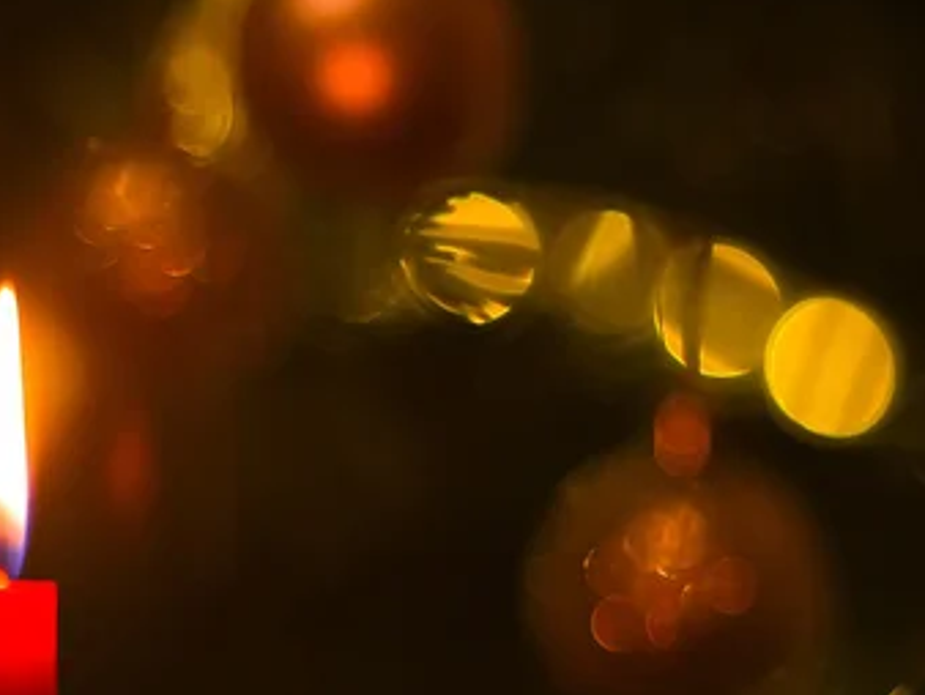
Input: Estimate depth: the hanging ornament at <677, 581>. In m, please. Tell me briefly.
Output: 0.535 meters, roughly.
